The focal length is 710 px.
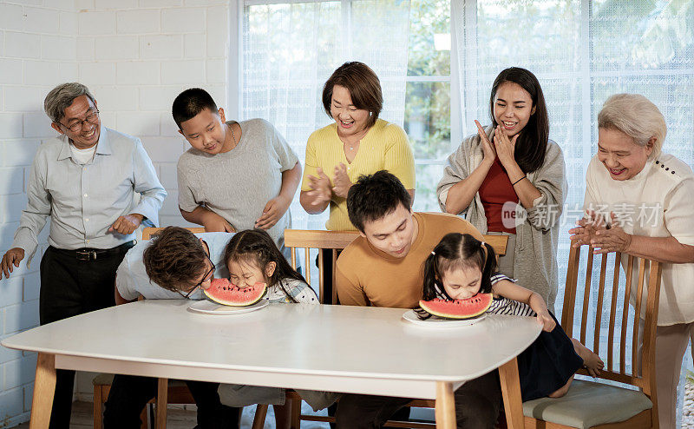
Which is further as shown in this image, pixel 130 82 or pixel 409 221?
pixel 130 82

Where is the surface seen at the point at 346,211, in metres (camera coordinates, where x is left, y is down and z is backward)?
(0.00, -0.01, -2.88)

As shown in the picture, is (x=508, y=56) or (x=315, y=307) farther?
(x=508, y=56)

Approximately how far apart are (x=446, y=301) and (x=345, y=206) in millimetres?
824

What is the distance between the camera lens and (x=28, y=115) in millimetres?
3660

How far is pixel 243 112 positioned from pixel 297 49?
452 millimetres

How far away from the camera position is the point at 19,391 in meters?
3.71

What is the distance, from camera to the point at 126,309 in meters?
2.50

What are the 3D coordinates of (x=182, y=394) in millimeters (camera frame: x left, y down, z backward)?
(609, 667, -2631)

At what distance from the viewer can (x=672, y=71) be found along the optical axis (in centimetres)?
332

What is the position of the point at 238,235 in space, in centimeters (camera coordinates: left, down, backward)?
(39, 8, -258)

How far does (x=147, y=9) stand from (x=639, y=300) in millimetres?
2863

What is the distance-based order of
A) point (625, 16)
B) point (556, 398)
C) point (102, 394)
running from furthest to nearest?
point (625, 16) > point (102, 394) > point (556, 398)

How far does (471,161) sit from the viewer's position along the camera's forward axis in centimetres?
285

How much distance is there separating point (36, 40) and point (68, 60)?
0.21 metres

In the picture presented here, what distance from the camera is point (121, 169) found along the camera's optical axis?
10.5 feet

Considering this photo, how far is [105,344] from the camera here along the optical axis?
2.02 m

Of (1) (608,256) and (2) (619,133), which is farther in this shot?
(1) (608,256)

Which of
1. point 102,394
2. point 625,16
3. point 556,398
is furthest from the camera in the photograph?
point 625,16

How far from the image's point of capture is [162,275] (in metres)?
2.43

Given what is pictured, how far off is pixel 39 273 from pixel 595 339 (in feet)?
9.30

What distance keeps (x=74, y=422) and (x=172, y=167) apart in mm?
1429

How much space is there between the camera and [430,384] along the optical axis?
169 centimetres
